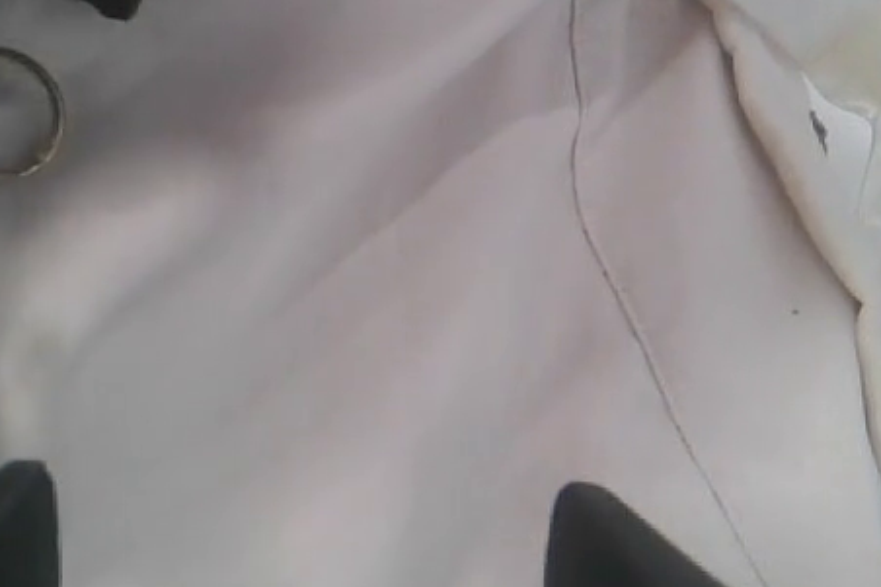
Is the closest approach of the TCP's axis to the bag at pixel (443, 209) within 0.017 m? no
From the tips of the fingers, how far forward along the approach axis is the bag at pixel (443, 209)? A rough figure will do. 0.17 m
